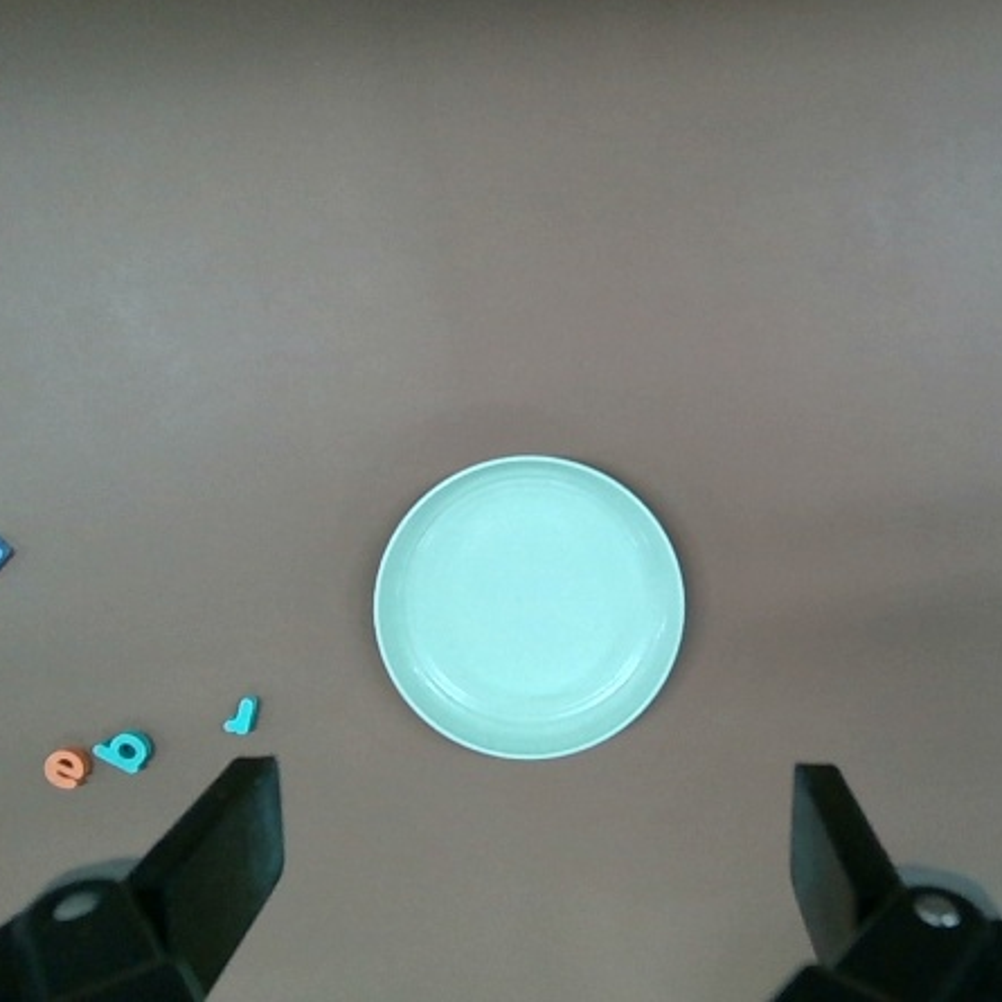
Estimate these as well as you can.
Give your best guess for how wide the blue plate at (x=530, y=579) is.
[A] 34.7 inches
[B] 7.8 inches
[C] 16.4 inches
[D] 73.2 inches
B
